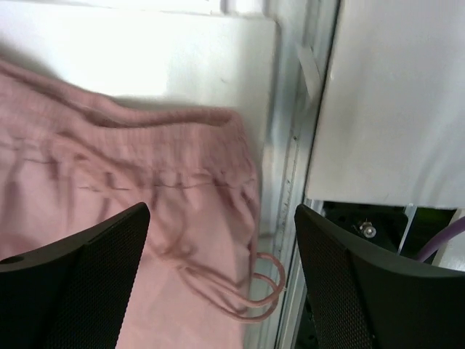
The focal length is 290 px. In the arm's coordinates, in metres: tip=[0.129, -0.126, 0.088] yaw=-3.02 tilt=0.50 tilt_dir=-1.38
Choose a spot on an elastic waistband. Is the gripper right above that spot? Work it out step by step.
Elastic waistband: pixel (167, 134)
Where the gripper would land: (228, 166)
Error right in the picture ≈ -0.047 m
Error up in the picture ≈ 0.022 m
Picture right, in the arm's axes = (cos(yaw), sin(yaw)) = (cos(-3.02), sin(-3.02)) = (-0.993, -0.121)
Picture up, in the arm's axes = (-sin(yaw), cos(yaw)) = (0.121, -0.993)
Move = error right × picture right + error up × picture up = -0.047 × (-0.993, -0.121) + 0.022 × (0.121, -0.993) = (0.049, -0.016) m
New position = tip + move = (0.129, -0.126) + (0.049, -0.016) = (0.178, -0.142) m
Distance to move = √(0.049² + (-0.016)²) = 0.052 m
Lined up (within 0.02 m)? 0.052 ≥ 0.02, so no
